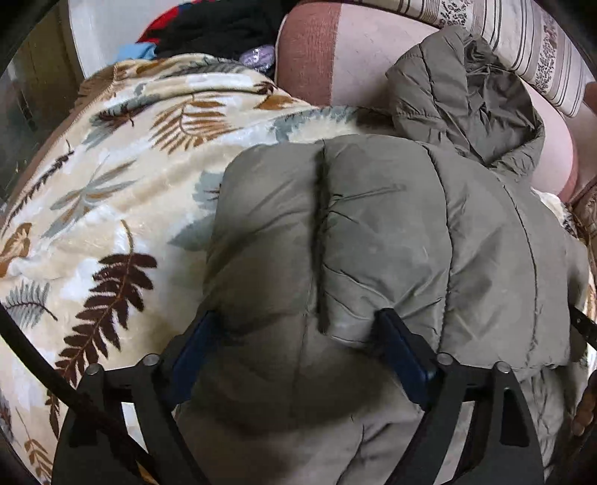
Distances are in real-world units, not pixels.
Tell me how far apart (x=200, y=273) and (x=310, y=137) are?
0.562 feet

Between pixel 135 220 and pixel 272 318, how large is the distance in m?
0.158

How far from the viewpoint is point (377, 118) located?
0.258m

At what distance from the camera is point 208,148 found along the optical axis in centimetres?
20.4

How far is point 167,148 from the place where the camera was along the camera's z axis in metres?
0.218

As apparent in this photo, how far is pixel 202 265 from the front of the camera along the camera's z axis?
15.8cm

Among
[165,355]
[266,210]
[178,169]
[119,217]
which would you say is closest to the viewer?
[165,355]

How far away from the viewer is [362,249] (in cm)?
9.5

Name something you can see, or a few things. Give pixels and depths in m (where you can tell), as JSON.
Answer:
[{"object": "olive-grey puffer jacket", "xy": [373, 239]}, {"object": "fern-print blanket", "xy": [112, 194], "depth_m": 0.180}]

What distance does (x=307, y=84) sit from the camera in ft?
0.985

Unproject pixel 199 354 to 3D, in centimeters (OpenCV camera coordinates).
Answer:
(-4.1, 4.4, 8.3)

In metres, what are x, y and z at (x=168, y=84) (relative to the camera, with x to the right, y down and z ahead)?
(-0.210, -0.270, 0.256)

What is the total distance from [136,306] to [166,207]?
0.296 ft

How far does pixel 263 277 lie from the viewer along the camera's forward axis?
105 millimetres

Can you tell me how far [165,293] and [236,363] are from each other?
0.274ft

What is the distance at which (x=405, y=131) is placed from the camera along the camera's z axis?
19.1 centimetres

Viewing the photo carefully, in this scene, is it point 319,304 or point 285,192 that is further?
point 285,192

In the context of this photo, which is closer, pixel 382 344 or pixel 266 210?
pixel 382 344
